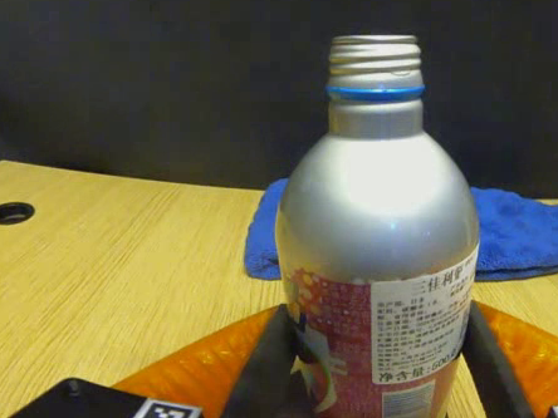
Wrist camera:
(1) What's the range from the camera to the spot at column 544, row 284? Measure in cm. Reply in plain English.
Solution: Somewhere near 28.1 cm.
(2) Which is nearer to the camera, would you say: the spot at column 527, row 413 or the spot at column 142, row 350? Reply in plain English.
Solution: That's the spot at column 527, row 413.
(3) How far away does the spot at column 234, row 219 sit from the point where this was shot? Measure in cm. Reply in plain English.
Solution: I'd estimate 39.9 cm.
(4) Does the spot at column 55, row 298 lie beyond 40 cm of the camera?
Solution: no
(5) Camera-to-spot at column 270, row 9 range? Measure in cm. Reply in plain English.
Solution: I'd estimate 34.5 cm.
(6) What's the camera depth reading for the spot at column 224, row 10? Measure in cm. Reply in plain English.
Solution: Roughly 35.1 cm from the viewpoint.
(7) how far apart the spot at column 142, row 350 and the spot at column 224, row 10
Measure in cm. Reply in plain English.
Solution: I get 34.2 cm.
